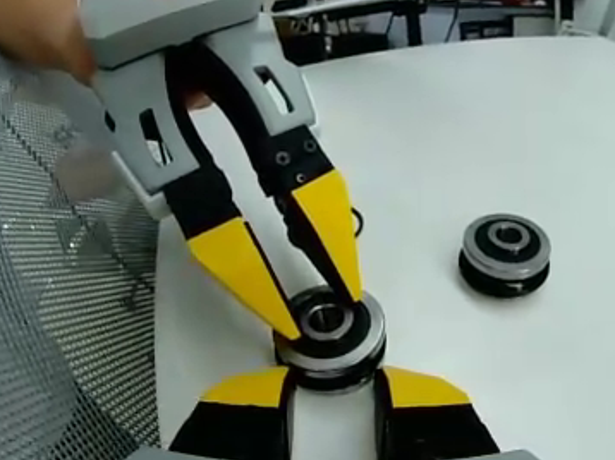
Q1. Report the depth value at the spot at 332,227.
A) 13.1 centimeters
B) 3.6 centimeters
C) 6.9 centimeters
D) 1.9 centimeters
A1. A) 13.1 centimeters

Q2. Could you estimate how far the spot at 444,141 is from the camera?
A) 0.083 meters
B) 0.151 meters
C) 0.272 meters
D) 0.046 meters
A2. C) 0.272 meters

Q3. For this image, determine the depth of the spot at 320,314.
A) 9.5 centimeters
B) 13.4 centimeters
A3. B) 13.4 centimeters

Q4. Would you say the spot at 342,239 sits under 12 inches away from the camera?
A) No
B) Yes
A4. B) Yes

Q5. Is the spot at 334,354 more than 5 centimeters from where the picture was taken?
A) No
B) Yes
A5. B) Yes

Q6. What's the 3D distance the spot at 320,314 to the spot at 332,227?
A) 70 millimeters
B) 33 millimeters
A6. B) 33 millimeters

